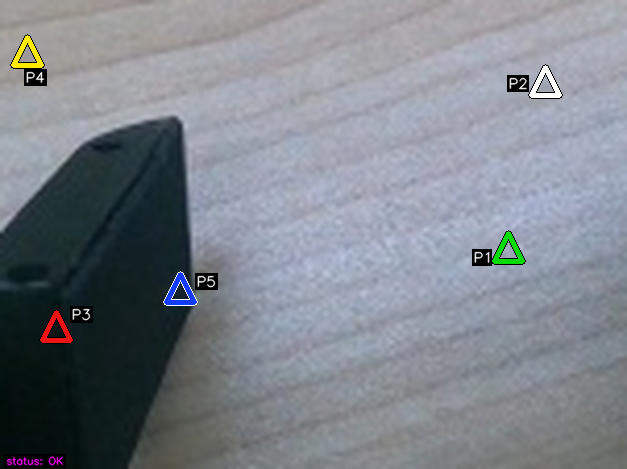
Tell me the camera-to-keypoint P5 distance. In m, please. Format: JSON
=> {"value_m": 0.102}
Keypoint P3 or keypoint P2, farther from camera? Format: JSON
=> {"value": "keypoint P2"}
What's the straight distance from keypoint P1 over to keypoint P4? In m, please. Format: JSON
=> {"value_m": 0.072}
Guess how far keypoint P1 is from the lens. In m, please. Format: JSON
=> {"value_m": 0.114}
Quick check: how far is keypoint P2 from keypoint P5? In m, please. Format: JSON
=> {"value_m": 0.058}
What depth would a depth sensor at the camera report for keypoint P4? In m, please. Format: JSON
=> {"value_m": 0.128}
